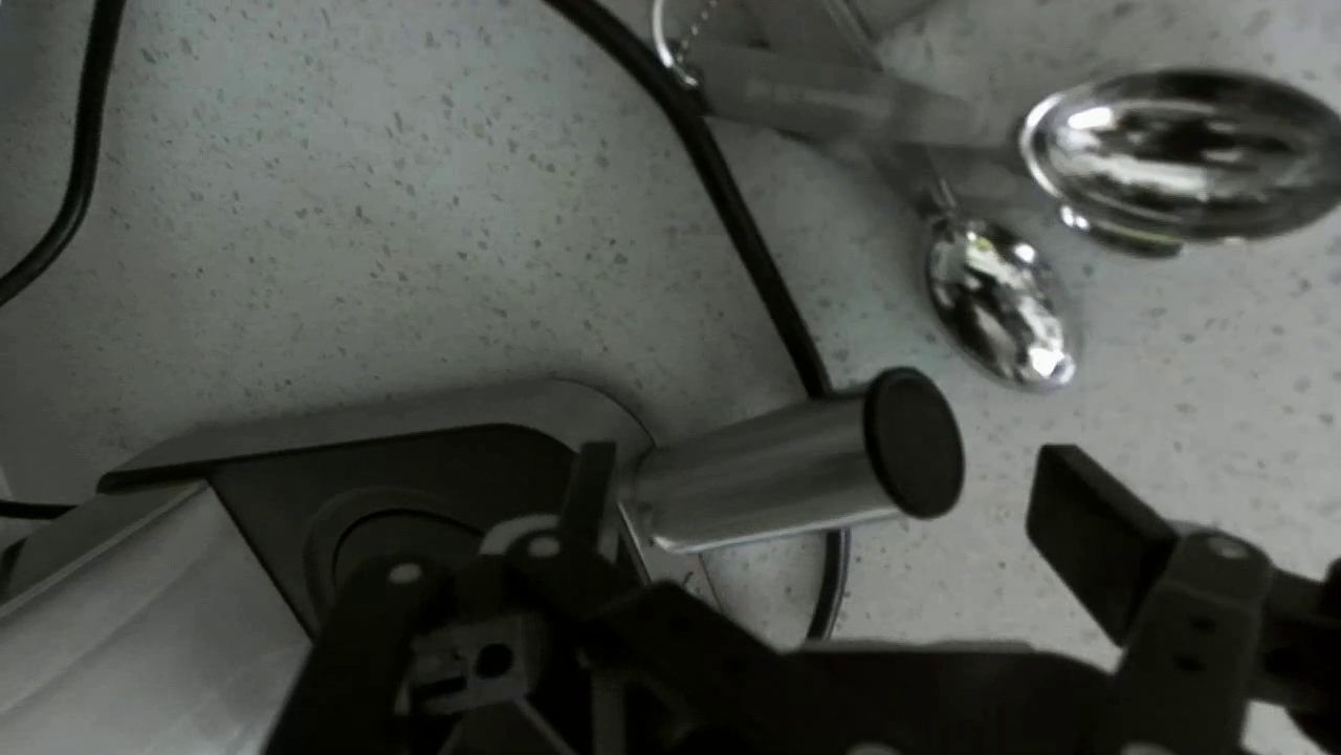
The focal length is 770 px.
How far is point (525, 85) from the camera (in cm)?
19.7
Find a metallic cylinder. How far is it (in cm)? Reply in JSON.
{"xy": [850, 459], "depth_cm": 16.0}
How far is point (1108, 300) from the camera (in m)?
0.167
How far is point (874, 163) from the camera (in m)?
0.171
